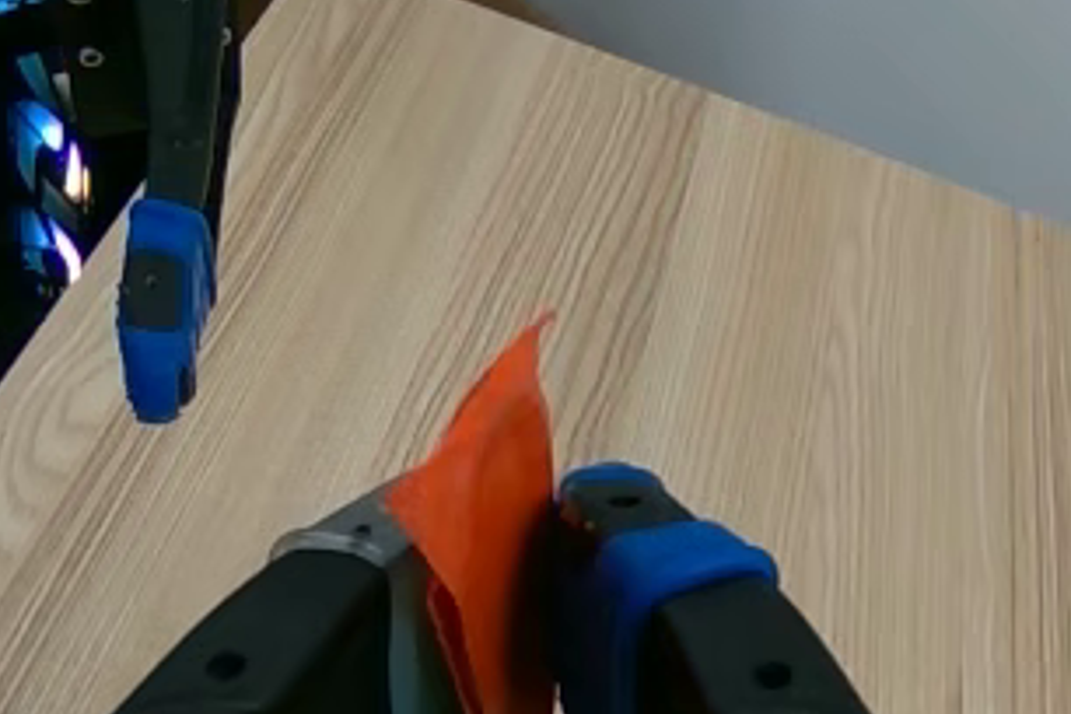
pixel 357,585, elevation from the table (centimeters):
28.6
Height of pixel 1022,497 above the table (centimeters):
0.0
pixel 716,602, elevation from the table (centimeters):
29.2
